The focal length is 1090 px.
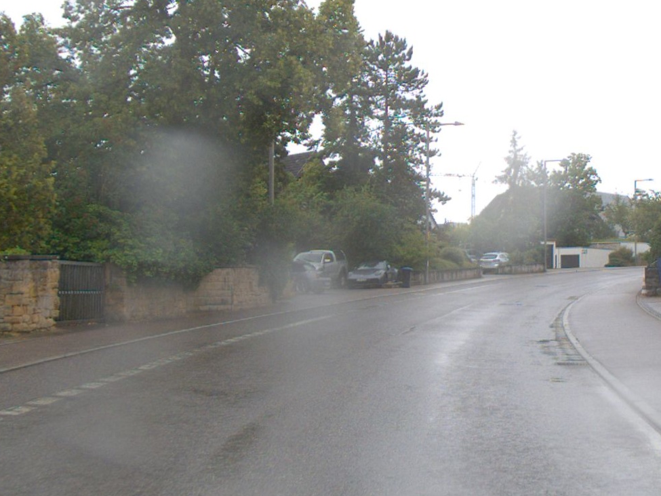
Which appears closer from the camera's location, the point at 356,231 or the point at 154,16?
the point at 154,16

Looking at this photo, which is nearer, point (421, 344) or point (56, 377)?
point (56, 377)

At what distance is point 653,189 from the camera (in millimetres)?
48681

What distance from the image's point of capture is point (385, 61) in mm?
63105

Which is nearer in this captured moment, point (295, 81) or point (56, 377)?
point (56, 377)

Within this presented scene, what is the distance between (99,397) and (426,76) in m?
53.0

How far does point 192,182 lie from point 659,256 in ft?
76.9

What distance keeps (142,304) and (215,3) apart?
683cm

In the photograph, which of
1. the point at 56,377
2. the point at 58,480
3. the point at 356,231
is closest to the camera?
the point at 58,480

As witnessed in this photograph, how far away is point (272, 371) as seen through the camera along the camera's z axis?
1439cm

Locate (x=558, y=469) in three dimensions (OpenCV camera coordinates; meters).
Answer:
(1.68, 1.55, 7.95)

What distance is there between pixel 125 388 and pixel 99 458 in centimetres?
438

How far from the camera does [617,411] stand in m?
11.1

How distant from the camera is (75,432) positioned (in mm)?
9425

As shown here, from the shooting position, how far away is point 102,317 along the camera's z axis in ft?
76.1

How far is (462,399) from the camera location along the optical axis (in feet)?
39.3

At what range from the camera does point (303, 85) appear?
2565 cm

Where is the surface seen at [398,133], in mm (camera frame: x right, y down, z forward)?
(3942, -6323, 63233)

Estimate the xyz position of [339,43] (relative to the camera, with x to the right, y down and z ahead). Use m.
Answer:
(0.24, -5.11, 28.75)

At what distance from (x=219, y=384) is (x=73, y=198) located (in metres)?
11.7

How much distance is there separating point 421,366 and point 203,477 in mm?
8191

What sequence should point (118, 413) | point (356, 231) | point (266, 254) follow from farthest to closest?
point (356, 231) → point (266, 254) → point (118, 413)

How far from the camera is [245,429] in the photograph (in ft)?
32.1
